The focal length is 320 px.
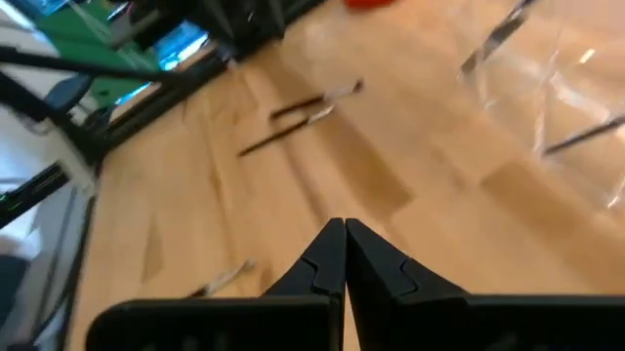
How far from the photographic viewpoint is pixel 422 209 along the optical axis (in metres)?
0.26

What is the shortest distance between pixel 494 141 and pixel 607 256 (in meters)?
0.11

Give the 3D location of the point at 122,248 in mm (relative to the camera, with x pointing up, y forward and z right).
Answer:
(-94, 408, -252)

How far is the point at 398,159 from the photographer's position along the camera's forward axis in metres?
0.30

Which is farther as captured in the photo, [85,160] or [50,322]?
[85,160]

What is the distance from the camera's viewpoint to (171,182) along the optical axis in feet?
1.46

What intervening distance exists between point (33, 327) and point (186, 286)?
0.758 feet

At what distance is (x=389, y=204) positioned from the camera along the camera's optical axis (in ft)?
0.91

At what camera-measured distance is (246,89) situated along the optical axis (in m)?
0.51

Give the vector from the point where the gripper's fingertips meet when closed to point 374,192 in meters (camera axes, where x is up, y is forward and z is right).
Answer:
(0.003, 0.183, 0.042)

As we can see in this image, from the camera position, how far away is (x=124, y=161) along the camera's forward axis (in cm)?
55.0

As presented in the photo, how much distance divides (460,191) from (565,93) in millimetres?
126

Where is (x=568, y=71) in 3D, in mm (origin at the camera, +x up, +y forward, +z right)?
(92, 276, 221)

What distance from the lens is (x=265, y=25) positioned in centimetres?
55.3

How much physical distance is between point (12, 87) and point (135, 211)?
0.28 metres

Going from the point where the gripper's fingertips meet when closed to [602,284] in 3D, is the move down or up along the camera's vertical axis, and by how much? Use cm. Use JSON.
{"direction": "down", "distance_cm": 4.6}

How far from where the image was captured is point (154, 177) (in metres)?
0.47

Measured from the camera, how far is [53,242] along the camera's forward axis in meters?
0.49

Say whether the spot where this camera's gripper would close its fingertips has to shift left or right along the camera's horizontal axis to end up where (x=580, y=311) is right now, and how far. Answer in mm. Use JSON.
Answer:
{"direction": "right", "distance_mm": 19}

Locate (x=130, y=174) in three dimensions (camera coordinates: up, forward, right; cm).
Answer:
(0.3, 51.4, -30.5)

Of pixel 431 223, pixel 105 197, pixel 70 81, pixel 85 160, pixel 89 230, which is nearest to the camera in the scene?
pixel 431 223

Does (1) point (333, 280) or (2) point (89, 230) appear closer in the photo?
(1) point (333, 280)

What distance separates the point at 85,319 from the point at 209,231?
17.7cm

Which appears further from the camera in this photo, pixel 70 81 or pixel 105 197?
pixel 70 81

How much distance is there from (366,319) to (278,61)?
49.5 centimetres

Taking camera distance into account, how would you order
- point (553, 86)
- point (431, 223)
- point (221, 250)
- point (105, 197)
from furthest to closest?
point (105, 197) > point (221, 250) > point (553, 86) > point (431, 223)

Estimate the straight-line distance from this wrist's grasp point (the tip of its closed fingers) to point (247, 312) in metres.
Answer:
0.08
